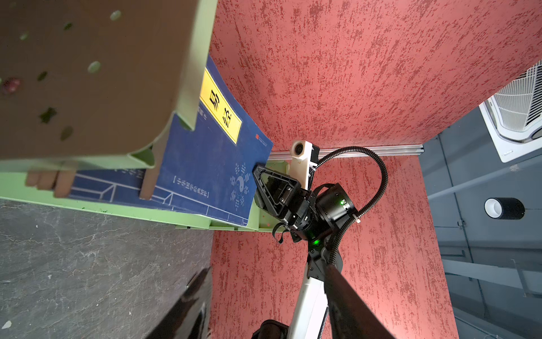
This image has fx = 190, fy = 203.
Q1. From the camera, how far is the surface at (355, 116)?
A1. The surface at (355, 116) lies at roughly 0.652 m from the camera.

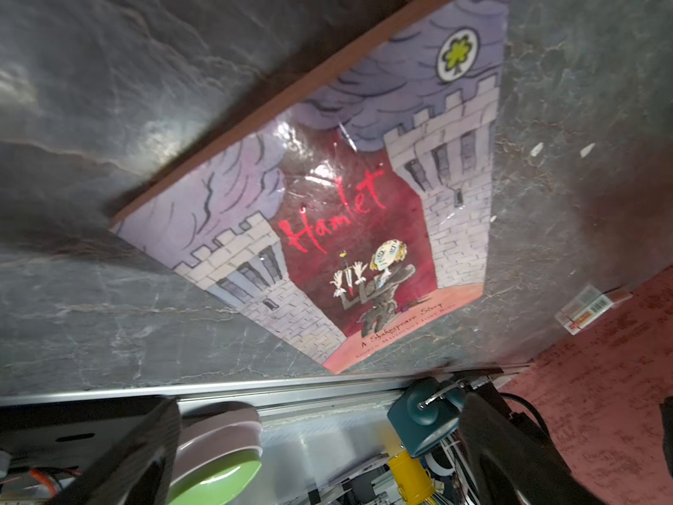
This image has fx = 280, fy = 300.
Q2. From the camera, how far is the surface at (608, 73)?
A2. The surface at (608, 73) lies at roughly 0.141 m from the camera.

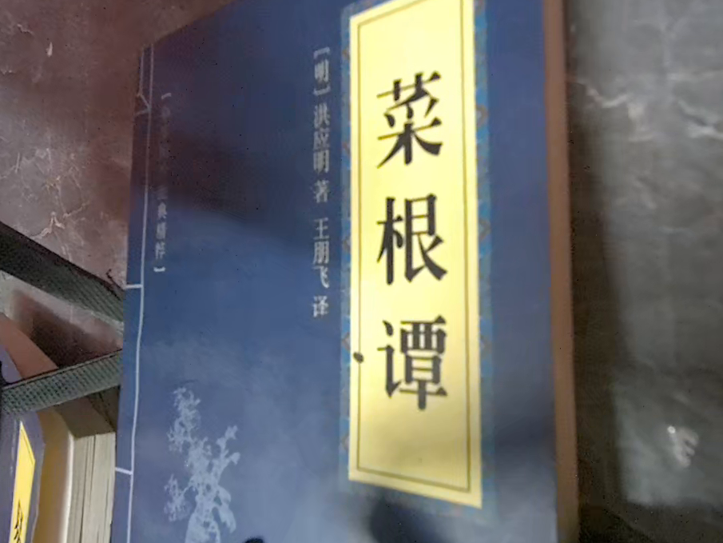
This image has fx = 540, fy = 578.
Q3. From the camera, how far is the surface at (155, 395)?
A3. The surface at (155, 395) lies at roughly 0.158 m from the camera.

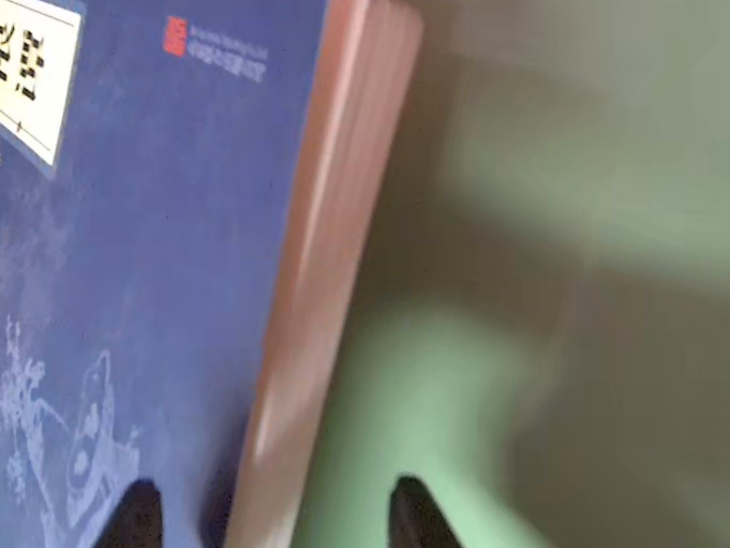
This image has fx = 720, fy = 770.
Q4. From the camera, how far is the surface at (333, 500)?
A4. The surface at (333, 500) lies at roughly 0.143 m from the camera.

